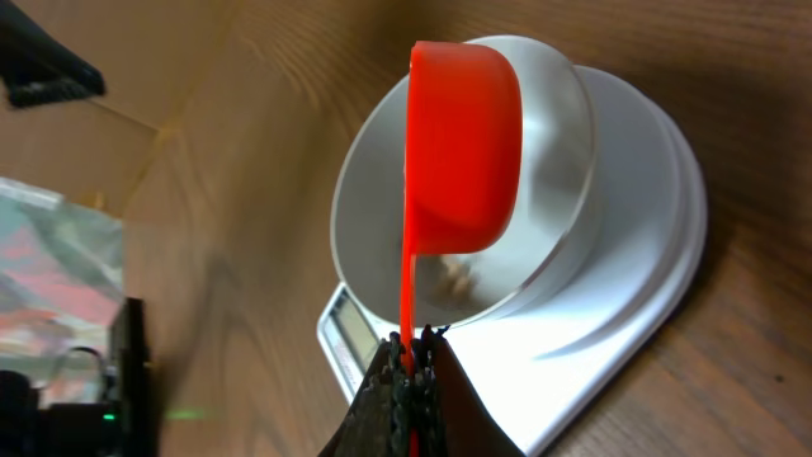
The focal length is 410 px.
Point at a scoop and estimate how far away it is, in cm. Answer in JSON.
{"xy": [463, 116], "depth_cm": 9.9}
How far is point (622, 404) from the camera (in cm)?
16.7
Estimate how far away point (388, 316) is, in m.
0.156
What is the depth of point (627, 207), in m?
0.152
